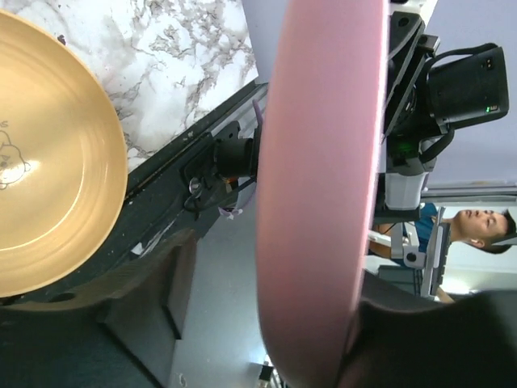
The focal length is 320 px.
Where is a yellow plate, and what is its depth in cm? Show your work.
Pixel: (63, 159)
Endpoints: (63, 46), (63, 276)
Size in the image = 276 - 46 = 230 px
True size ≈ 18.9 cm
Distance from the camera = focal length · true size / size in the image = 320 · 18.9 / 230 = 26.3 cm
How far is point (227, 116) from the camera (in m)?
0.576
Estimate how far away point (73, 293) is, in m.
0.076
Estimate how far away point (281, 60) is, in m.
0.068
